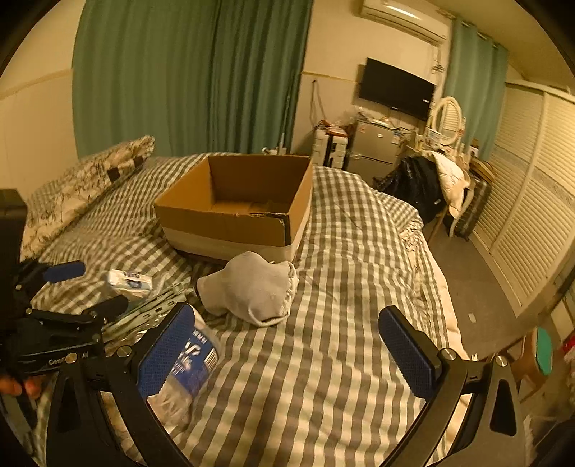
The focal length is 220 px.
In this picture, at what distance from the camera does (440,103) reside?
144.7 centimetres

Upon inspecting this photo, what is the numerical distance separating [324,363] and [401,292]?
14.8 centimetres

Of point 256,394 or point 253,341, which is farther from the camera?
point 253,341

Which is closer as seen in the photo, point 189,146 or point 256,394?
point 256,394

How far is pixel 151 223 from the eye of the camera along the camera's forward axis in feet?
1.197

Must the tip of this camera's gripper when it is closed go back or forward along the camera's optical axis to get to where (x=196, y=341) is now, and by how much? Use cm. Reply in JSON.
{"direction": "forward", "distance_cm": 2.3}

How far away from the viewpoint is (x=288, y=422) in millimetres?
122

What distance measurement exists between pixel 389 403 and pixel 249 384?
0.407 ft

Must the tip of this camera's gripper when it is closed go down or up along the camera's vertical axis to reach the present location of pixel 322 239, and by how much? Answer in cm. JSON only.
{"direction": "up", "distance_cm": 4.0}

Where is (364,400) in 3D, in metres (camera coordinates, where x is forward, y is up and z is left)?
(0.144, -0.134, -0.065)

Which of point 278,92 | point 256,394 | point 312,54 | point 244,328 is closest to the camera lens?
point 256,394

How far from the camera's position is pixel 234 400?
134 millimetres

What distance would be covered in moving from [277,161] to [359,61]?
1.968 meters

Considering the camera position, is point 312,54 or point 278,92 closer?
point 312,54

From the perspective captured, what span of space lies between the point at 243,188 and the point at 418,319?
394mm

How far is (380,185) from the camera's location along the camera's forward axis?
3.944 ft

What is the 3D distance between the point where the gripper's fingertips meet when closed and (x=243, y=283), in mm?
91

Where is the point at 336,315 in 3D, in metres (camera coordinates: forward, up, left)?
(0.235, -0.082, -0.055)

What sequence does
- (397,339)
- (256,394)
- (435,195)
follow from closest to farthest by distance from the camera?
(397,339)
(256,394)
(435,195)

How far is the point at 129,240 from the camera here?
29.9cm

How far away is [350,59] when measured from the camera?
1.465 metres

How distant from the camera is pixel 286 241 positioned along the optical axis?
28.0cm

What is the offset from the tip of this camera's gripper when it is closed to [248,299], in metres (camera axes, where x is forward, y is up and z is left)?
(0.071, -0.017, 0.037)

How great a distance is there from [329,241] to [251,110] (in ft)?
6.877

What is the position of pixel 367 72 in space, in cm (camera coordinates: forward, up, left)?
(146.9, 151.7, -71.7)

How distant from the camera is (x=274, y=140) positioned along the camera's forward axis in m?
2.106

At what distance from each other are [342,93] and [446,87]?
1121 mm
